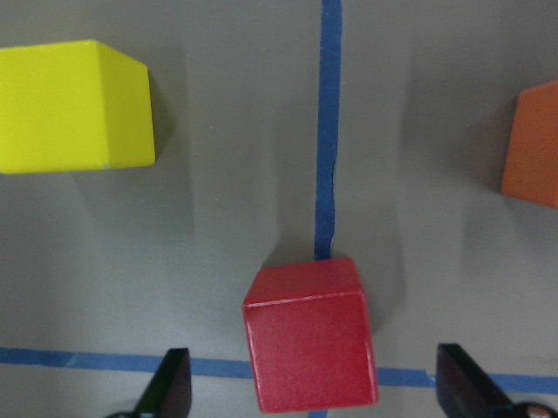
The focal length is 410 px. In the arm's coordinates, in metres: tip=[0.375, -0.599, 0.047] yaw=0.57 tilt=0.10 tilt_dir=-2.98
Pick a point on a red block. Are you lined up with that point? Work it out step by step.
Red block: at (307, 324)
Going straight down, the gripper lands at: (310, 353)
Offset right in the image ≈ -0.002 m
Offset up in the image ≈ 0.012 m
Image right, in the arm's axes = (cos(yaw), sin(yaw)) = (cos(0.57), sin(0.57)) = (0.842, 0.540)
Image up, in the arm's axes = (-sin(yaw), cos(yaw)) = (-0.540, 0.842)
Move = offset right × image right + offset up × image up = -0.002 × (0.842, 0.540) + 0.012 × (-0.540, 0.842) = (-0.008, 0.009) m
New position = tip + move = (0.375, -0.599) + (-0.008, 0.009) = (0.367, -0.590) m
Length of the move = √((-0.008)² + 0.009²) = 0.012 m
Lined up (within 0.02 m)? 0.012 < 0.02, so yes
